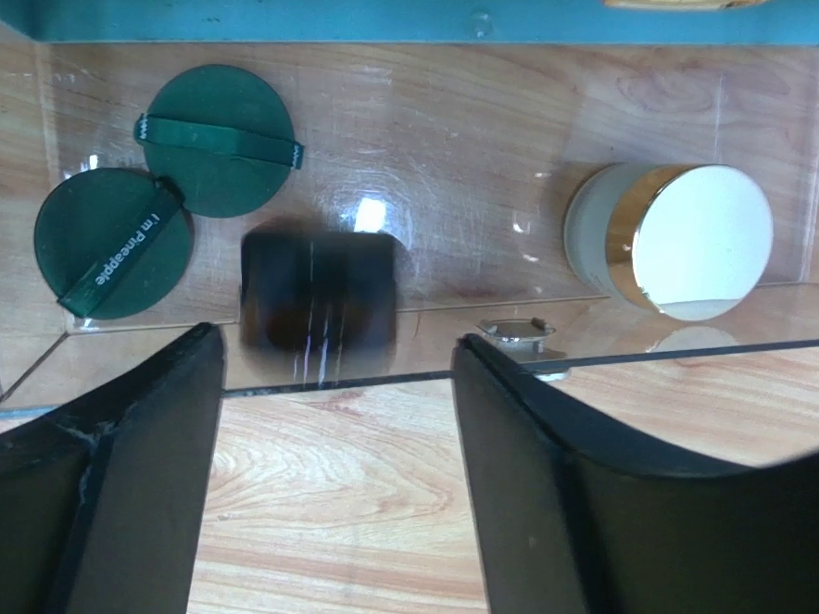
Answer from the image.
How far forward is the dark green disc at (x=112, y=235), measured from the fingertips along where the gripper points (cm)? No need to be exact.
Answer:
6 cm
How far forward is the pale-rimmed round compact at (x=668, y=223), measured from the fingertips along where the gripper points (cm)? No need to be exact.
Answer:
7 cm
Relative to the hand, does the pale-rimmed round compact at (x=668, y=223) fall on the left or right?
Answer:
Right
In which direction and by how much should the end effector translate sideways to align with the dark green disc at (x=112, y=235) (cm)? No need to be exact.
Answer:
Left by 8 cm
